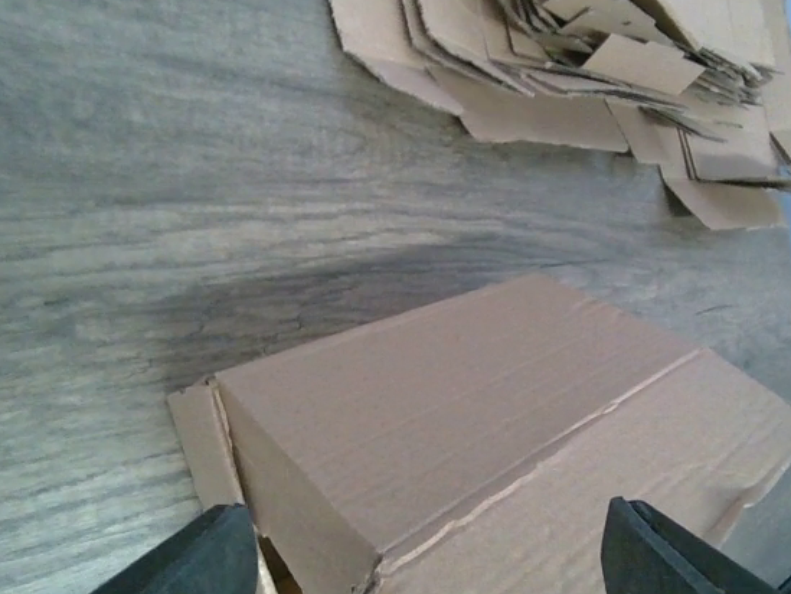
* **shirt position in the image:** Shirt not found
* **pixel of the box:** (x=507, y=440)
